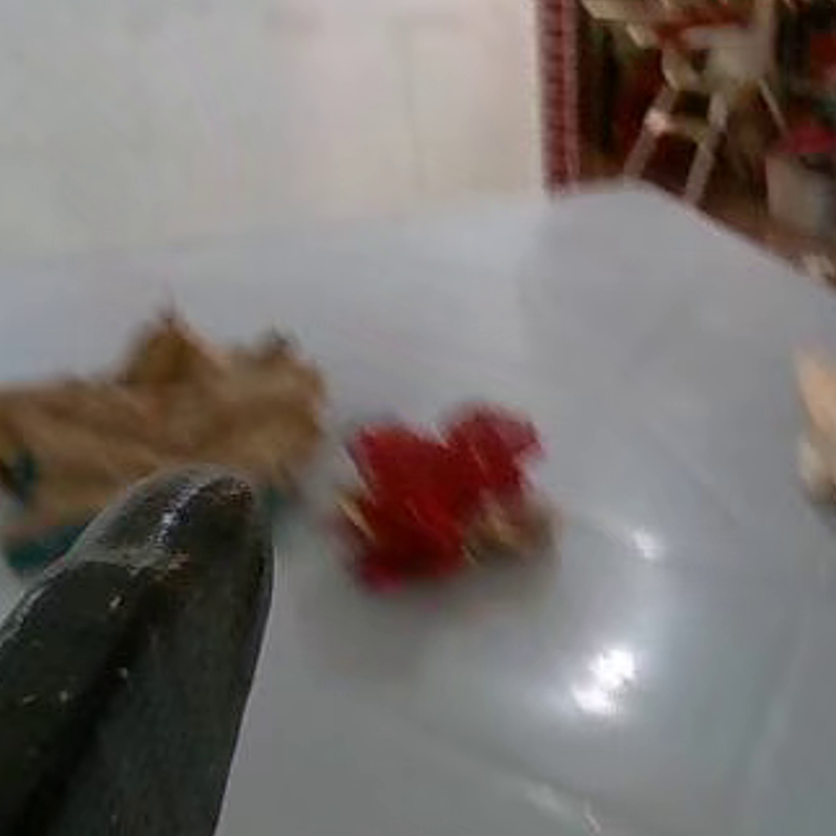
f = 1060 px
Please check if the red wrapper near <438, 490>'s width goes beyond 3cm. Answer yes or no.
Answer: yes
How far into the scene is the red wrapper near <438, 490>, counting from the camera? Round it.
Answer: 33cm
